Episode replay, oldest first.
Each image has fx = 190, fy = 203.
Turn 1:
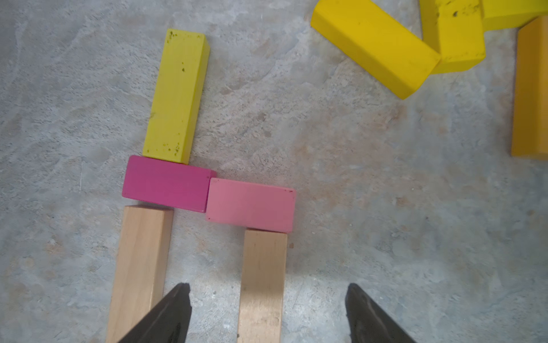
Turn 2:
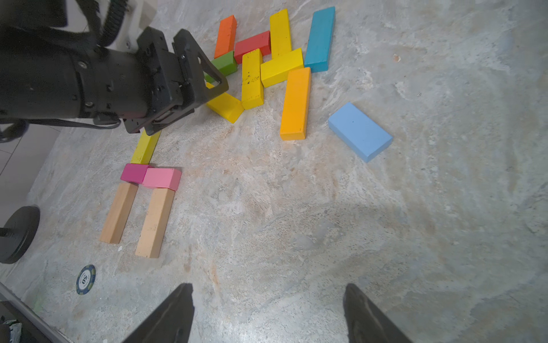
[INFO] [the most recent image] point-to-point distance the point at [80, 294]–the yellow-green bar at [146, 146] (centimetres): 23.5
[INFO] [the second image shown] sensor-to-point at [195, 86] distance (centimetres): 20.4
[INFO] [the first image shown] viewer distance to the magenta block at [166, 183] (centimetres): 13.8
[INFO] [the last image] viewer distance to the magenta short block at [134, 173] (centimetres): 32.0
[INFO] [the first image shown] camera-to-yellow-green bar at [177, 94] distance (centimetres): 14.1
